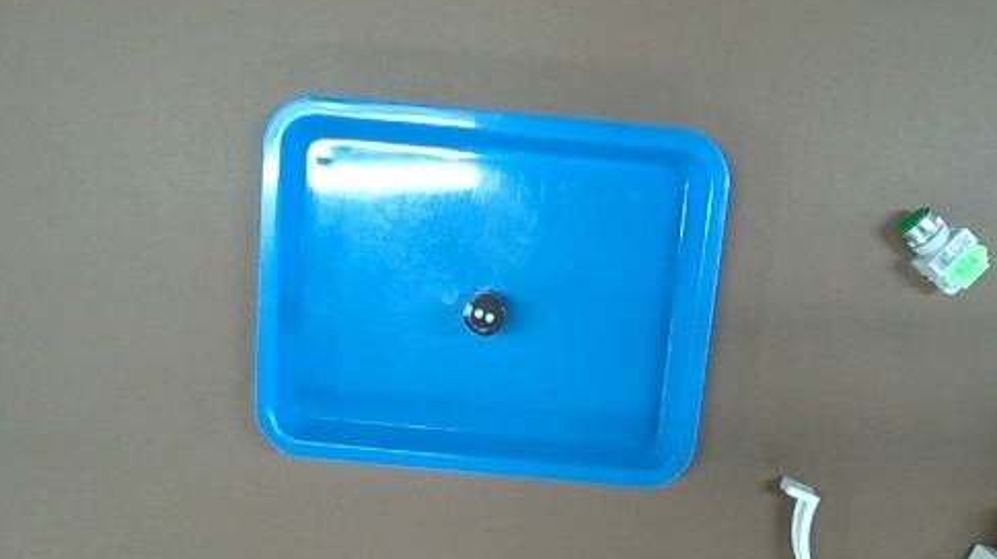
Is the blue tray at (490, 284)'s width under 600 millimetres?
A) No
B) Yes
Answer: B) Yes
